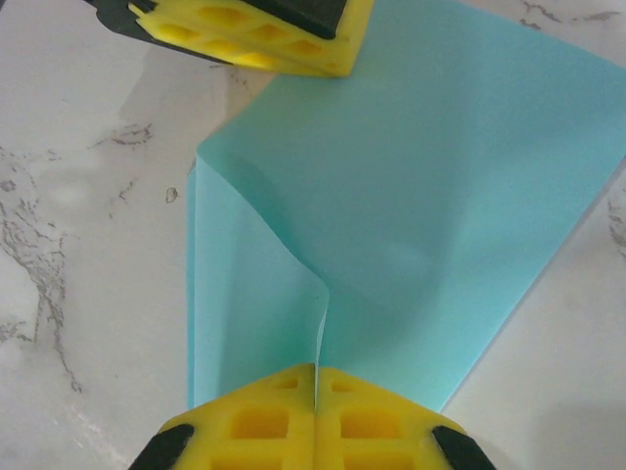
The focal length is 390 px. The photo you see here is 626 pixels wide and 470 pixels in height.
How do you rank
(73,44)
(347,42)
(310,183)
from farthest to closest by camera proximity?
(73,44) → (310,183) → (347,42)

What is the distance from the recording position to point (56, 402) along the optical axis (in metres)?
0.105

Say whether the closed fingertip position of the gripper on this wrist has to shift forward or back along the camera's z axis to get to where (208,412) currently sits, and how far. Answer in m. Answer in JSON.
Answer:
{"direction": "back", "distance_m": 0.025}

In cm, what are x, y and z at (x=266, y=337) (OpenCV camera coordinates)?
(-1.3, 2.7, 10.5)

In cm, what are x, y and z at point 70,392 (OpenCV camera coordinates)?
(-6.7, 4.3, 10.6)

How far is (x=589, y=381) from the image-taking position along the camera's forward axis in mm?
94

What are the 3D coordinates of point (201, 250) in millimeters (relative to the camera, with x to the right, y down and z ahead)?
(-33, 4, 114)

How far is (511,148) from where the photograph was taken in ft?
0.364

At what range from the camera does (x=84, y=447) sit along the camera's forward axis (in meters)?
0.102

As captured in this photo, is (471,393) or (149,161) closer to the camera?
(471,393)

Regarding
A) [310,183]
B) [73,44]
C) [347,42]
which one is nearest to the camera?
[347,42]

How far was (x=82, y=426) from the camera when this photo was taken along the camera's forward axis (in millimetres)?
103

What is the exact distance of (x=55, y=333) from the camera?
0.363ft

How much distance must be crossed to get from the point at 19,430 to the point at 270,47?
0.403 ft

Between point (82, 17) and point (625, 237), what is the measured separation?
19.3 centimetres

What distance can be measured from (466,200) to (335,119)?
0.151 feet

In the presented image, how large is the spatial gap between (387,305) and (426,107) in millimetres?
61

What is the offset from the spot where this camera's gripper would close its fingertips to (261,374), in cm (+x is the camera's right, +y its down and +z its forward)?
(-1.4, 0.0, 0.9)

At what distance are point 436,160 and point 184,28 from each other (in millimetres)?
75

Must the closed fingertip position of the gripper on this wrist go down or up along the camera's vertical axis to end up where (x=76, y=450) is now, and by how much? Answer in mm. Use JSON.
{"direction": "down", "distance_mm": 21}

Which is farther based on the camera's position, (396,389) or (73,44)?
(73,44)

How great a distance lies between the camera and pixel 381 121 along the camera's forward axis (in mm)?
117

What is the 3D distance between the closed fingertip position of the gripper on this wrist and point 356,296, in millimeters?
26

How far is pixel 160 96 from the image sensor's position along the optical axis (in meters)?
0.129

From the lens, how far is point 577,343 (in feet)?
0.318
